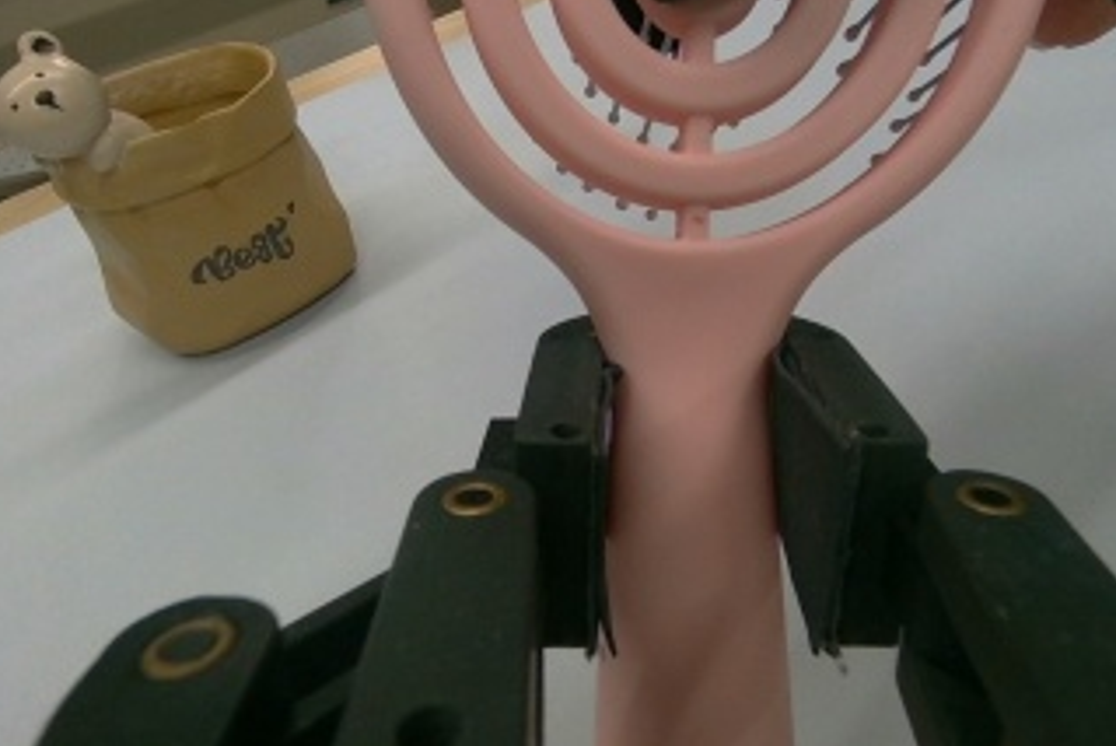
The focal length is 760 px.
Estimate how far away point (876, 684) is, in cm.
15.7
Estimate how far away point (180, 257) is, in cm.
23.7
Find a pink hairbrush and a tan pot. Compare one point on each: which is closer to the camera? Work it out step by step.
Pink hairbrush: pixel (690, 295), depth ≈ 8.1 cm
Tan pot: pixel (215, 218), depth ≈ 23.7 cm
Compare the depths: 8.1 < 23.7
Closer: pink hairbrush
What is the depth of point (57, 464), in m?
0.237
